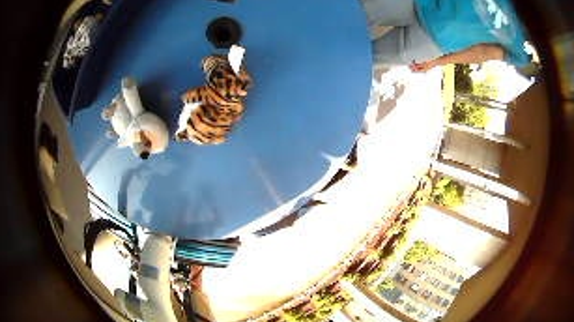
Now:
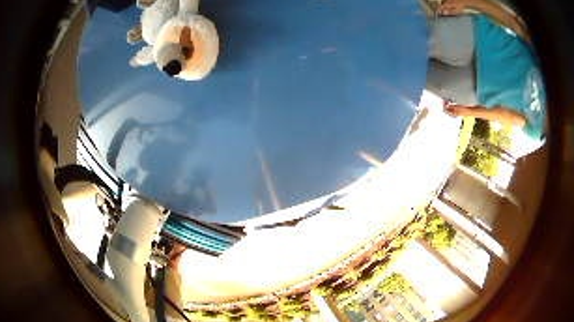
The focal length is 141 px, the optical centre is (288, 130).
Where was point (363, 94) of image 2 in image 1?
[297, 113]
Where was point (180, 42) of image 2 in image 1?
[141, 141]
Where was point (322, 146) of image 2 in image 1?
[271, 165]
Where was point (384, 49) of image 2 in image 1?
[310, 64]
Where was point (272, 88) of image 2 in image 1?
hidden
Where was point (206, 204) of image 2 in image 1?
[199, 227]
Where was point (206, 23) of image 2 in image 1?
[153, 120]
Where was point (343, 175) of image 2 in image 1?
[301, 180]
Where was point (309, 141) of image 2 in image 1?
[258, 165]
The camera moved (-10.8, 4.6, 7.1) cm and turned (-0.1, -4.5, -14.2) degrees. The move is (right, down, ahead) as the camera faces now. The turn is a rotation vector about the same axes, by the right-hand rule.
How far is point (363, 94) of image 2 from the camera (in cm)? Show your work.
In image 1: (297, 113)
Lens distortion: too large to triangulate
Estimated depth ≈ 28.8 cm
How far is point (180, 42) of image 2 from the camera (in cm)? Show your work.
In image 1: (141, 141)
Lens distortion: too large to triangulate
Estimated depth ≈ 9.9 cm
